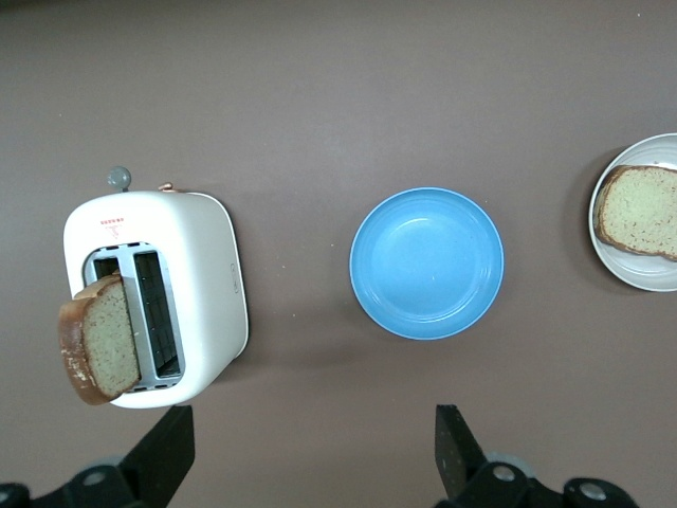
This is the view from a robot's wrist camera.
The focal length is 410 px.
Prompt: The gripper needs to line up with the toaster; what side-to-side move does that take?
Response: 160 mm to the left

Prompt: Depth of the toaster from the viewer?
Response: 399 mm

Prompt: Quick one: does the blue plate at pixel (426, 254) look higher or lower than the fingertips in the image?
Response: higher

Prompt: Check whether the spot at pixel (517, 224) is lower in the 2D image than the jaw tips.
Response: no

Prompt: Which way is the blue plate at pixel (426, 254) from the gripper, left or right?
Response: right

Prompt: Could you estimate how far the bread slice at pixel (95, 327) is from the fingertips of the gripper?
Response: 283 mm

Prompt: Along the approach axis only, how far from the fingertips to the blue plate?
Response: 386 mm

